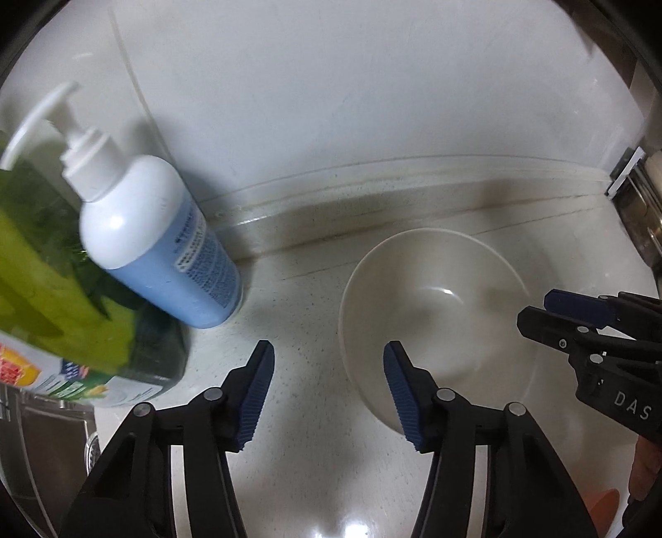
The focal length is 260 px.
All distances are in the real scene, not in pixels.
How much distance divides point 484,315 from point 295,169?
18.7 cm

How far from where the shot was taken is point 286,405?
16.6cm

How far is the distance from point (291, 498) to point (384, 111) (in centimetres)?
27.6

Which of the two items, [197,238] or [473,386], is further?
[473,386]

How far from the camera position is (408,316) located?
0.19m

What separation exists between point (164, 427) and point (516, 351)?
0.701 ft

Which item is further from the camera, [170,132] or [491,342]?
[491,342]

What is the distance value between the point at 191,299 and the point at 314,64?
0.16 meters

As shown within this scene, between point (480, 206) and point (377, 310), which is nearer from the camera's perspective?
point (377, 310)

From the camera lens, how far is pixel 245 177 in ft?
0.53

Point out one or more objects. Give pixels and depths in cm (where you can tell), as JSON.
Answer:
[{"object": "white bowl", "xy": [438, 331], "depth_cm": 18.3}, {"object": "green dish-soap bottle", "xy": [62, 289]}, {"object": "desk", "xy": [298, 331], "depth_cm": 19.0}, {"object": "blue soap bottle", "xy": [161, 248], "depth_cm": 11.0}]

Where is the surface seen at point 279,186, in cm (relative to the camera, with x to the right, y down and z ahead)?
(-3.5, -6.9, 17.6)

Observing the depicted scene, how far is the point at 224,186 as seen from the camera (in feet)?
0.54

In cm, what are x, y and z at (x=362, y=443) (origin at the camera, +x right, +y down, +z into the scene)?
(2.4, 11.3, 15.2)

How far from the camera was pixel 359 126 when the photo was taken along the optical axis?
0.15 metres

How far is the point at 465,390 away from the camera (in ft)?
0.52

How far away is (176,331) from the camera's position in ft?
0.60

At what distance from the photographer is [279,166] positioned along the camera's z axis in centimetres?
16.3
